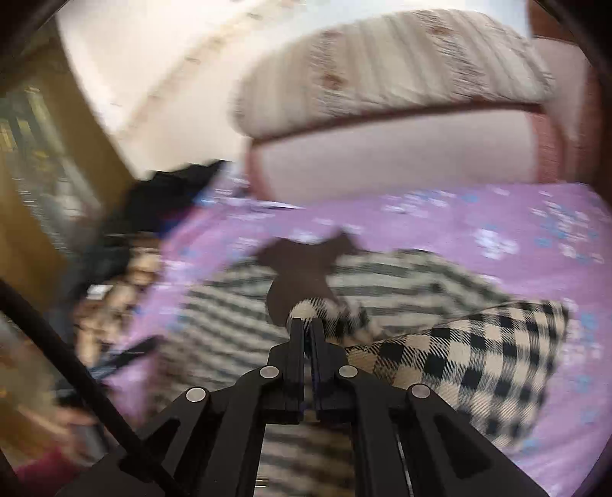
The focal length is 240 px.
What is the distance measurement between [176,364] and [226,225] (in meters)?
0.38

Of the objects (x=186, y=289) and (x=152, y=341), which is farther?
(x=186, y=289)

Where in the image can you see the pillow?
(382, 64)

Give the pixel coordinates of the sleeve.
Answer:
(459,355)

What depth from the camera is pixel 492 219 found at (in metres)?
0.27

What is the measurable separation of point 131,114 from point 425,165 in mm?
1305

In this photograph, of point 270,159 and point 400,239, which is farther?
point 270,159

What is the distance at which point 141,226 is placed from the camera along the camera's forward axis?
2.187 ft

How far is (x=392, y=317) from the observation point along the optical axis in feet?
0.80

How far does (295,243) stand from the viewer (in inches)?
15.27

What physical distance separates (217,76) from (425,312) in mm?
943

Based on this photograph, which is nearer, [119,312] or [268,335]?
[268,335]

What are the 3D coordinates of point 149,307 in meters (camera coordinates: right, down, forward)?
(-0.379, 0.111, 0.492)

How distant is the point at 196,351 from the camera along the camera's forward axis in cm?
30.5

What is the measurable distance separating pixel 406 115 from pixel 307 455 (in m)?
0.53

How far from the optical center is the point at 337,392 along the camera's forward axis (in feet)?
0.24

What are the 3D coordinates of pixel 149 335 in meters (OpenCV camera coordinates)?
(-0.331, 0.158, 0.418)

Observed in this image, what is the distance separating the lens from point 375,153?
1.351 ft

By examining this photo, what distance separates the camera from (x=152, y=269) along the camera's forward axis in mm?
544
